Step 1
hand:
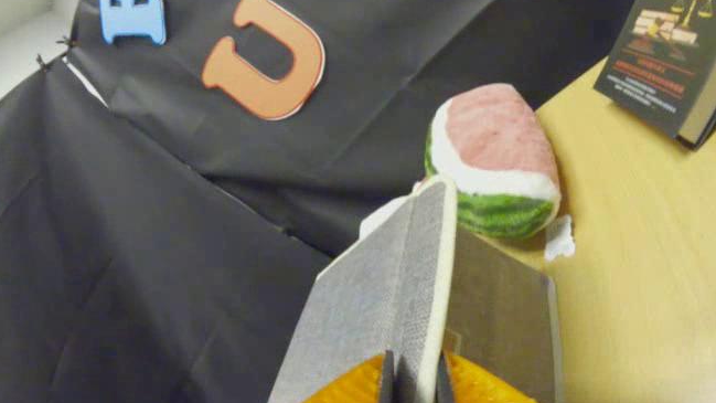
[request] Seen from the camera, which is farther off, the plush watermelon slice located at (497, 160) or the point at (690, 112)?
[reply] the plush watermelon slice located at (497, 160)
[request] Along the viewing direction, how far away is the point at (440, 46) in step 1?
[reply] 0.628 meters
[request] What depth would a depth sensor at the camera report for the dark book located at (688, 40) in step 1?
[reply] 0.197 meters
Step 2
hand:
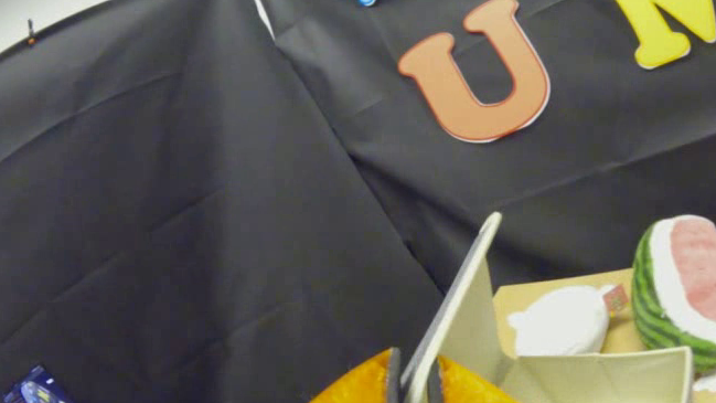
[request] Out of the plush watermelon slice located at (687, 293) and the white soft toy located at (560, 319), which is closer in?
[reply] the plush watermelon slice
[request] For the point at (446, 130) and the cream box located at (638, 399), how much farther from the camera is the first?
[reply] 0.575 meters
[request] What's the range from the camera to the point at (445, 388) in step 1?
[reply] 0.108 meters
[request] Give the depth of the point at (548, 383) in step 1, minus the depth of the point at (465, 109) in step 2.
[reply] -0.552 meters
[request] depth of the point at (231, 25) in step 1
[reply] 0.737 meters
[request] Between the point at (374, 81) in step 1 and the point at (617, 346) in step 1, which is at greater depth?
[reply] the point at (374, 81) in step 1
